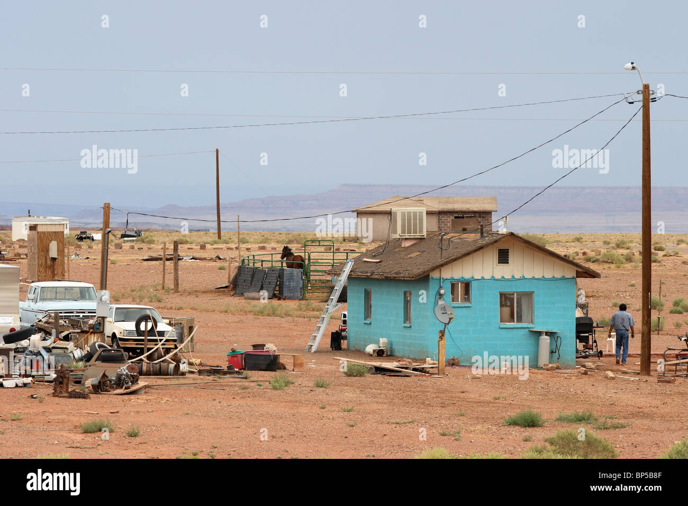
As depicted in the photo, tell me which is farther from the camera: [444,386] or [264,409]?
[444,386]

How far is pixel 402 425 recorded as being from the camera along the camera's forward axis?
15.1m

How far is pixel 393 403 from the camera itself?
58.5 ft

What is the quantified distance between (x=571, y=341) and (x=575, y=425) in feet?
33.8

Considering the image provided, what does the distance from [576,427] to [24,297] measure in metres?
30.9

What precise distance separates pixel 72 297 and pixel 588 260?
160 feet

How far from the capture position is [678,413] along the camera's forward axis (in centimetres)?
1705

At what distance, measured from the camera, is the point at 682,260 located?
70.8 meters

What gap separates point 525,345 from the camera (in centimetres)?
2503

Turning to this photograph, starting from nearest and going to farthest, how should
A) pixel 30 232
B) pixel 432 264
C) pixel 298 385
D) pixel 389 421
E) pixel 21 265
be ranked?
pixel 389 421, pixel 298 385, pixel 432 264, pixel 30 232, pixel 21 265

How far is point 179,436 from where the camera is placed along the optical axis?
13594 mm

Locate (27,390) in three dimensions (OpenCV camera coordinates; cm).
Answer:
(-666, 290, 1805)

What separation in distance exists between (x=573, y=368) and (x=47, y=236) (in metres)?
19.2

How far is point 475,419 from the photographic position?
16.1 meters

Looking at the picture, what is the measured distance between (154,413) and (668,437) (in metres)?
8.98

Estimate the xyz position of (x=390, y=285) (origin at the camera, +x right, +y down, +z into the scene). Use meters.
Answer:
(1.42, 0.98, 26.34)

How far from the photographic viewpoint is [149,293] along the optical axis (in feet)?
149

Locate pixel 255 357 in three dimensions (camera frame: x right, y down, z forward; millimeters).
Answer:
(-2318, 2749, 22578)

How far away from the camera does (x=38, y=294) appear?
1075 inches

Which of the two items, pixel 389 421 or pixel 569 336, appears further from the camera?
pixel 569 336

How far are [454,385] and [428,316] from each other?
401 cm

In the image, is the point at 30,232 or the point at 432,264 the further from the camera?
the point at 30,232

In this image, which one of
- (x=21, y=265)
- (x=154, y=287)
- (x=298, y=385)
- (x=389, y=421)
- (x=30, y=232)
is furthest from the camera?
(x=21, y=265)
